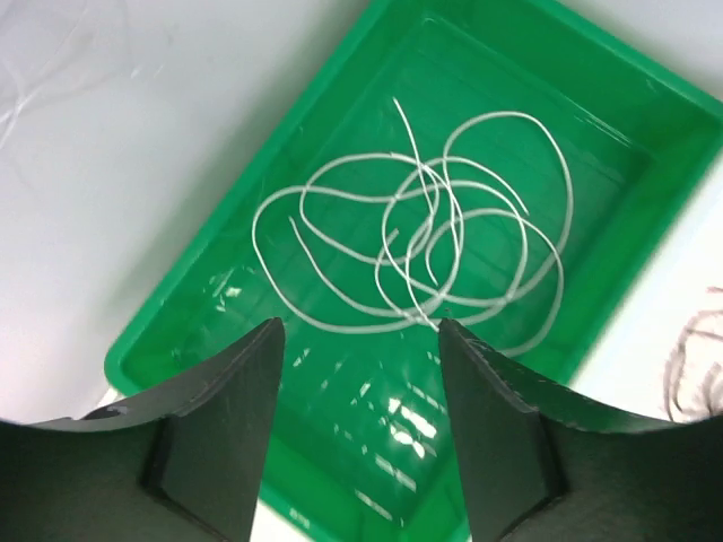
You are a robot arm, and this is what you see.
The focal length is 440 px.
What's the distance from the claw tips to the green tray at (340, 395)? around 18.7 cm
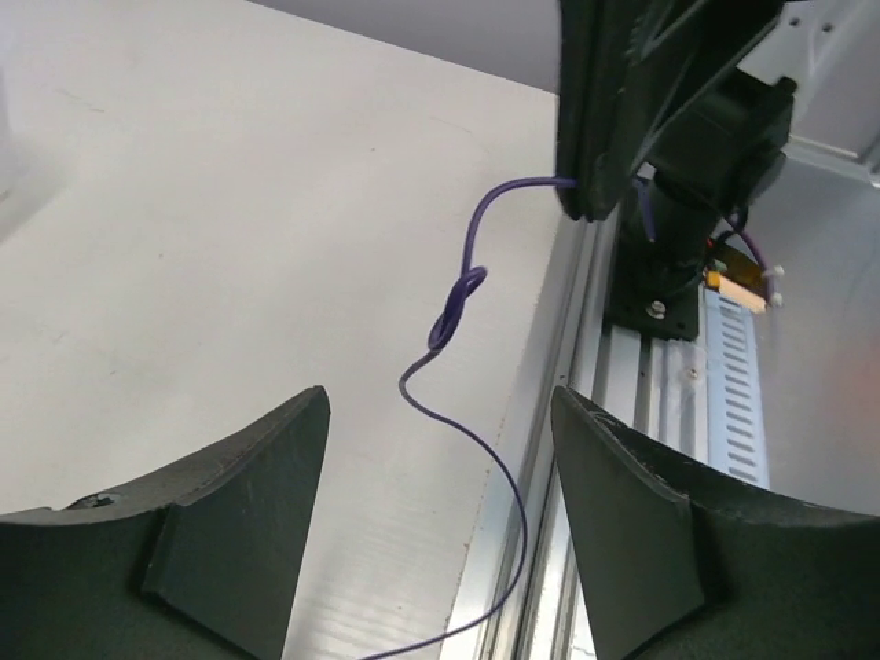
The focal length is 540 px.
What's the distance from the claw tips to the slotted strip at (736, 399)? around 30.1 cm
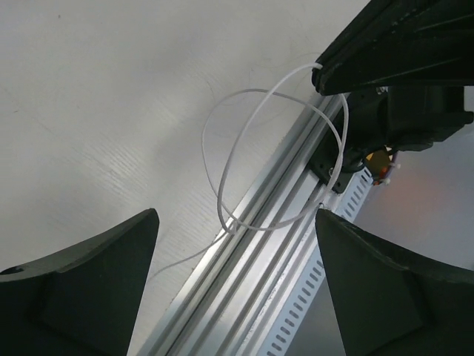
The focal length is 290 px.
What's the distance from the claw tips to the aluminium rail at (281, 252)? around 24.1 cm
